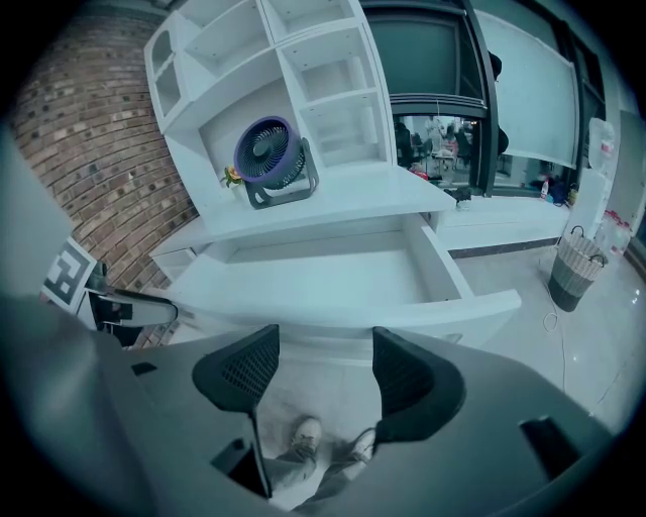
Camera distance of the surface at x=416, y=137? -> 95.7 in from the camera.
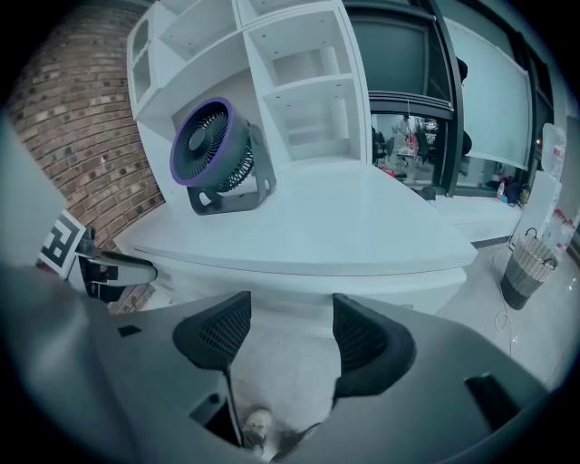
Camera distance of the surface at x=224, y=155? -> 6.1 in from the camera.
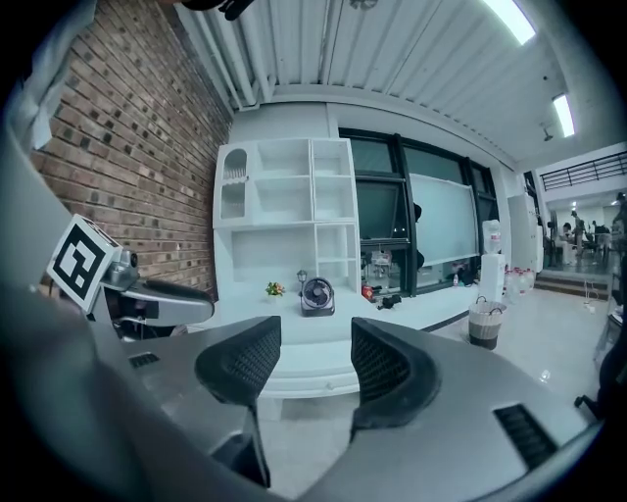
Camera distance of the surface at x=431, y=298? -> 61.1 in from the camera.
